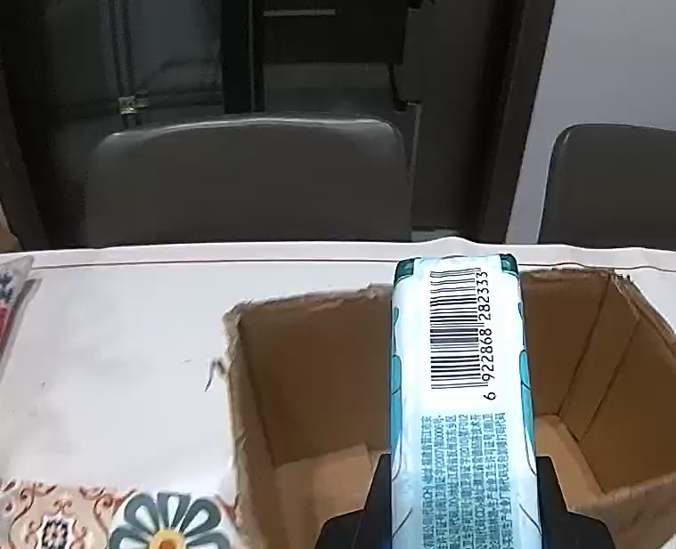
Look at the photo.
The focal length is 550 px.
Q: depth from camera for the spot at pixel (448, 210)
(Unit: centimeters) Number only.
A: 182.5
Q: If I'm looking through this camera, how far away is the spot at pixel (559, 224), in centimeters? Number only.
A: 61.5
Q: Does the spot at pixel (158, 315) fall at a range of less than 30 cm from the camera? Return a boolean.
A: False
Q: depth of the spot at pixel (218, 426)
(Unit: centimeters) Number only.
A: 41.2
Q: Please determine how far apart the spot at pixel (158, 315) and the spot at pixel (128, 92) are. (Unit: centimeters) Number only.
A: 118.2
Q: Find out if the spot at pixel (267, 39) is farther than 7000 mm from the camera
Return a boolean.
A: False
